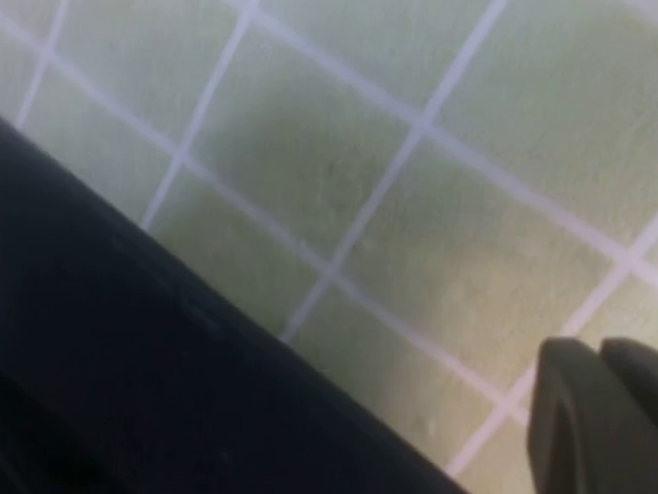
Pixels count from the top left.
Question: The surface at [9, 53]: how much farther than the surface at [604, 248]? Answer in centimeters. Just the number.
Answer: 5.7

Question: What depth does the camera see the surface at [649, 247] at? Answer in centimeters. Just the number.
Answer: 15.2

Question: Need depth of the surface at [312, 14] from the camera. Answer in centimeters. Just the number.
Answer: 17.4

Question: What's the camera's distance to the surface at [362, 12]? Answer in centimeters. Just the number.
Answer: 16.9

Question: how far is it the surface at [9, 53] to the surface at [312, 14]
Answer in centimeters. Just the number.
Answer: 9.2

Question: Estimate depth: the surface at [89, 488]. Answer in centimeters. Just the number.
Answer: 18.8

